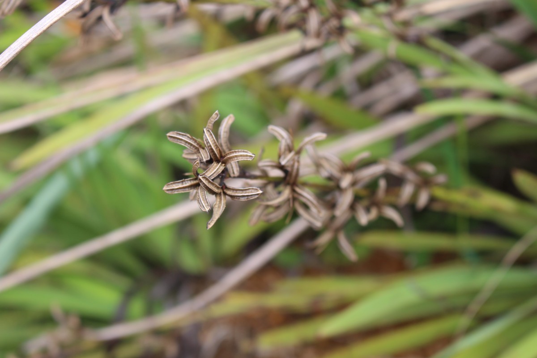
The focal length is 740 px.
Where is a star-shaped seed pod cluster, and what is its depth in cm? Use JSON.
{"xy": [212, 168], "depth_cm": 27.4}
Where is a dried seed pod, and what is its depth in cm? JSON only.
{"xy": [242, 193], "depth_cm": 27.0}
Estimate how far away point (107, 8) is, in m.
0.343
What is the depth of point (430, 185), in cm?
39.5
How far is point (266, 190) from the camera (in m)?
0.315
